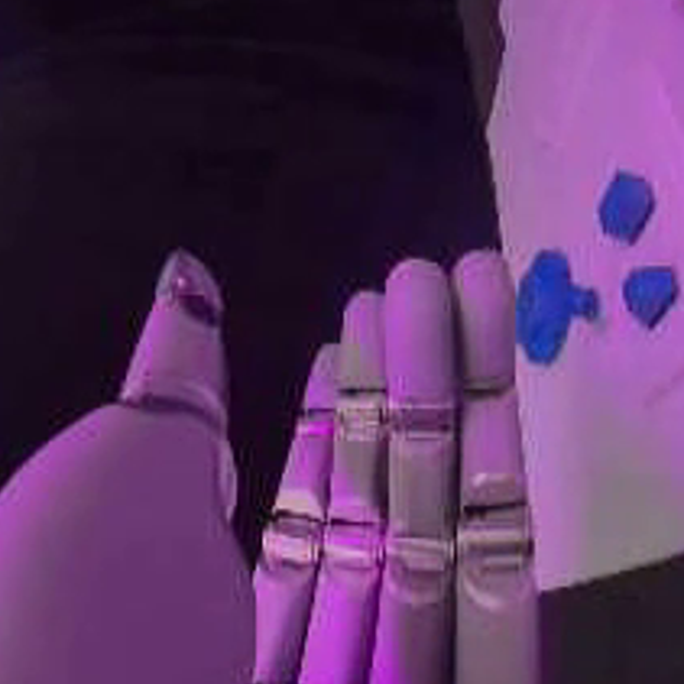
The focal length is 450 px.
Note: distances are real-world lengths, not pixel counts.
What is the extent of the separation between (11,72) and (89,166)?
0.88 meters

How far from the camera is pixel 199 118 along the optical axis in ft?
3.35

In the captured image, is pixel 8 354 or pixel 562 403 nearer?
pixel 562 403

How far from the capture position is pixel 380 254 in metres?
0.81

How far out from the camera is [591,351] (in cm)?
22.1

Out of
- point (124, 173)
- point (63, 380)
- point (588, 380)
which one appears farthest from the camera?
point (124, 173)

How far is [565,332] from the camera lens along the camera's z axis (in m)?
0.25

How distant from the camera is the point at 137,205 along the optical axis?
907 millimetres

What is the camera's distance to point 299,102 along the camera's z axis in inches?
40.04

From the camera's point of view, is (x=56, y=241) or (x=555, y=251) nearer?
(x=555, y=251)

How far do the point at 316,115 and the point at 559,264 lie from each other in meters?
0.85

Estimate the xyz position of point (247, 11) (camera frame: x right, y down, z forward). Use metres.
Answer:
(-0.234, -0.829, 1.228)

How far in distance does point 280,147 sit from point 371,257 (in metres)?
0.32

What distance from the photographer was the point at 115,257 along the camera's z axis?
84.7 cm

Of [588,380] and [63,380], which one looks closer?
[588,380]

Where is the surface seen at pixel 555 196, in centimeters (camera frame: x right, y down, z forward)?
(14.1, -7.8, 27.6)

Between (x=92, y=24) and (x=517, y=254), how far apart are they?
171.3 centimetres

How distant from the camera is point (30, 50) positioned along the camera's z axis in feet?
4.49

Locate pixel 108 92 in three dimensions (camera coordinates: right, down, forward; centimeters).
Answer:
(-64.4, -63.0, 112.1)

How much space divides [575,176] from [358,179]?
0.68 m

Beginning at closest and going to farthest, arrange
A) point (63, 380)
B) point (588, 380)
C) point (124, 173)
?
1. point (588, 380)
2. point (63, 380)
3. point (124, 173)

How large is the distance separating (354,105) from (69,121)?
824 millimetres

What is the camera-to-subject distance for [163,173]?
0.94 meters
